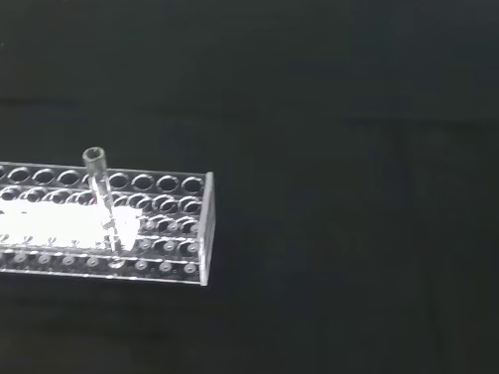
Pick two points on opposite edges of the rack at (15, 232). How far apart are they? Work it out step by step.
Actual span ≈ 10.5 cm
Edge pixels: (66, 275), (72, 167)
Span in the image = √((72 - 66)² + (275 - 167)²) = 108 px
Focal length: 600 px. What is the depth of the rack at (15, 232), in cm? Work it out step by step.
Distance from the camera = focal length · actual span / span in the image = 600 · 10.5 / 108 = 58.3 cm
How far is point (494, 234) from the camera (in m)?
0.62
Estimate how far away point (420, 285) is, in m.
0.57
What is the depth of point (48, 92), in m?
0.78
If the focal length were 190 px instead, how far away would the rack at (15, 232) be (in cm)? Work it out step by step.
Distance from the camera = focal length · actual span / span in the image = 190 · 10.5 / 108 = 18.5 cm
